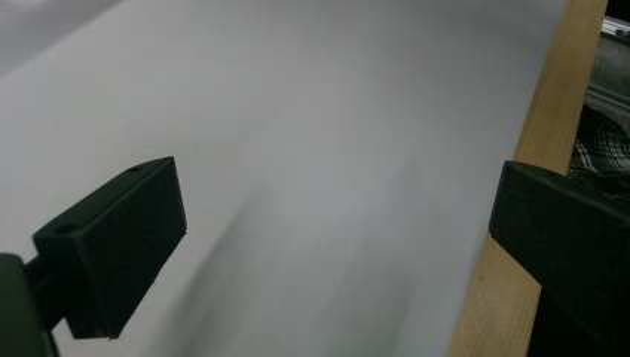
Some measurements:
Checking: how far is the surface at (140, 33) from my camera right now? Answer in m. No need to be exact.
approx. 0.17 m
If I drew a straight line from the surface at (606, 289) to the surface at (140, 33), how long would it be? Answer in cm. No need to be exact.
approx. 21 cm
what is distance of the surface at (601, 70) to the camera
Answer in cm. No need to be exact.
approx. 119 cm
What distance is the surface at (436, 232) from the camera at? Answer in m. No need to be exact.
approx. 0.13 m
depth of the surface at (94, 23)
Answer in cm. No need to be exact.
approx. 17 cm
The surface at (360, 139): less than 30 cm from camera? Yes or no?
yes
